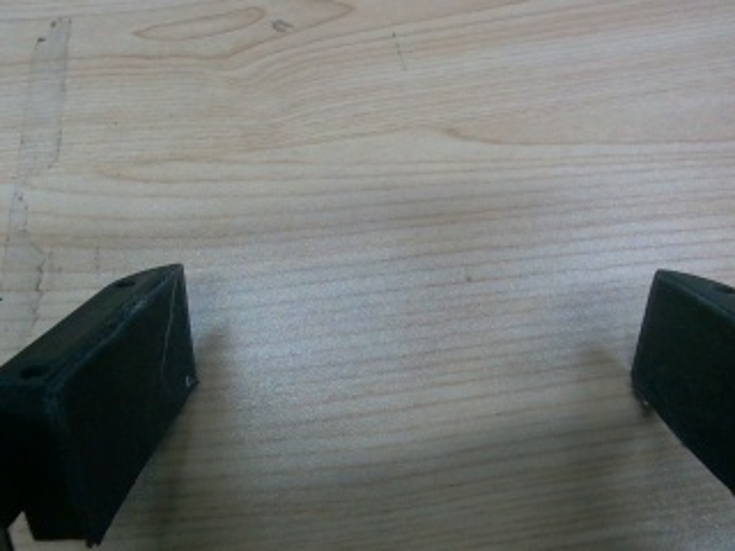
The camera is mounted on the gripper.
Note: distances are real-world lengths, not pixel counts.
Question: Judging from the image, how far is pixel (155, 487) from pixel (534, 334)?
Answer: 8.0 centimetres

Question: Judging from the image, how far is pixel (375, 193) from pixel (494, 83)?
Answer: 4.8 centimetres

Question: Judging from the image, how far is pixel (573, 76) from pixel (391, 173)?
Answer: 5.9 centimetres

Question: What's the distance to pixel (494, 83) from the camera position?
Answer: 13.3 centimetres

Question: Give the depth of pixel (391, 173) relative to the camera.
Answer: 12.1 centimetres

